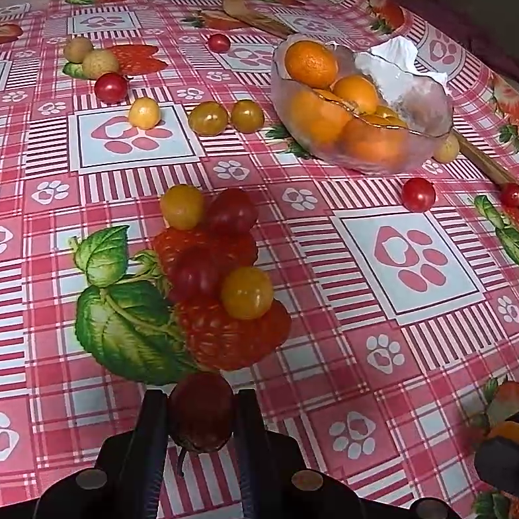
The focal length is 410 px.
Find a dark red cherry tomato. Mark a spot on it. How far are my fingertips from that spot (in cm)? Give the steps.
Where the fingertips would meet: pixel (200, 404), depth ≈ 13.1 cm
Dark red cherry tomato: pixel (200, 419), depth ≈ 11.2 cm
Ahead = object depth - fingertip depth = 11.2 - 13.1 = -1.9 cm
Right of the fingertips ≈ 0.0 cm
Down from the fingertips ≈ 0.0 cm
Total distance = sqrt(ahead^2 + right^2 + down^2) = sqrt((-1.9)^2 + 0.0^2 + 0.0^2) = 1.9 cm
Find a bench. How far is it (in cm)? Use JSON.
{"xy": [428, 348], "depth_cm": 16.3}
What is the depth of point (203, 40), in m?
0.339
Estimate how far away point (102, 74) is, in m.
0.258
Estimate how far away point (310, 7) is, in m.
0.463
